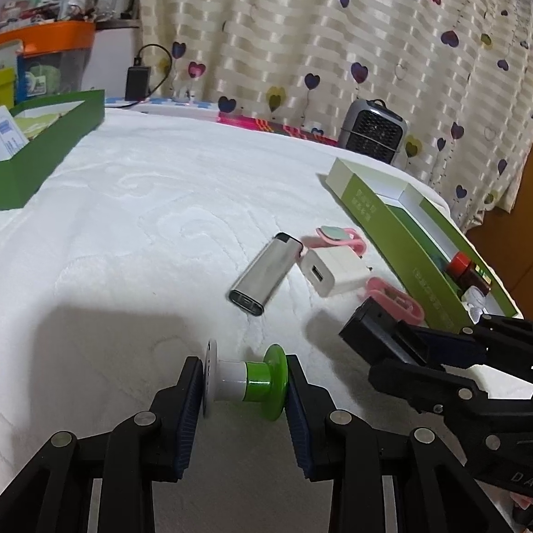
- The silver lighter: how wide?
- 21 mm, roughly.
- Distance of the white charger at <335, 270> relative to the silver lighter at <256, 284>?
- Around 53 mm, point to point.
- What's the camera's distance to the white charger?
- Depth: 174 mm.
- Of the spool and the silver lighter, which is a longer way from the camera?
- Looks like the silver lighter.
